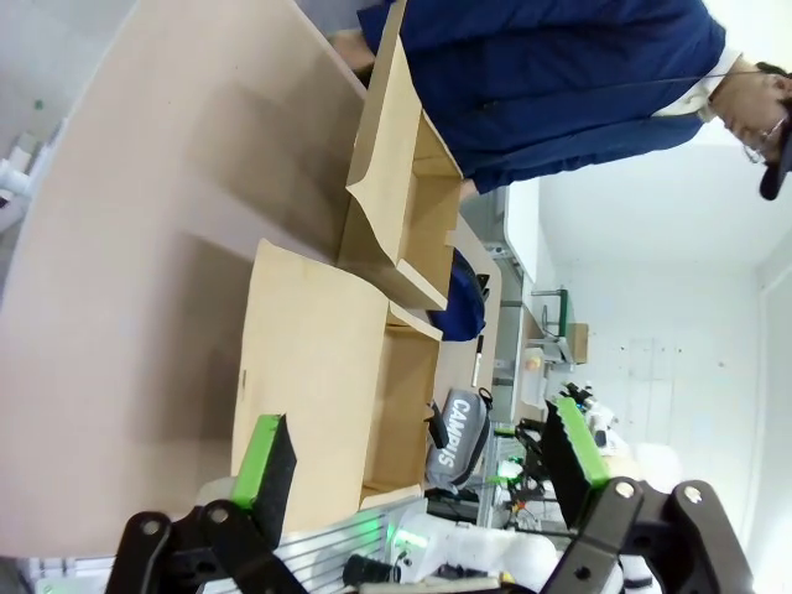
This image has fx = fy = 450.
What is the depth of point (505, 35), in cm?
64.5
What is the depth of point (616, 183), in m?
2.60
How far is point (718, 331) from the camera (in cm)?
297.5
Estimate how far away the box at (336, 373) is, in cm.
43.1
